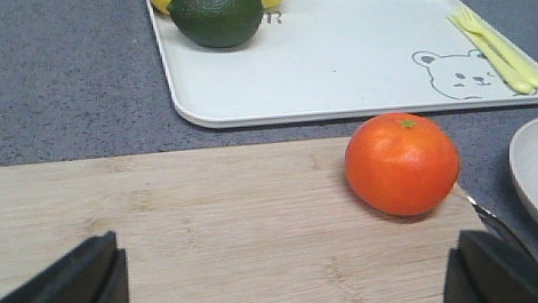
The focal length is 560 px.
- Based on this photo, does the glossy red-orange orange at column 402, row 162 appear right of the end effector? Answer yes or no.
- yes
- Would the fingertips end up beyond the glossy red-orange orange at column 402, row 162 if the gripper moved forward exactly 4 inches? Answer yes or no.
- no
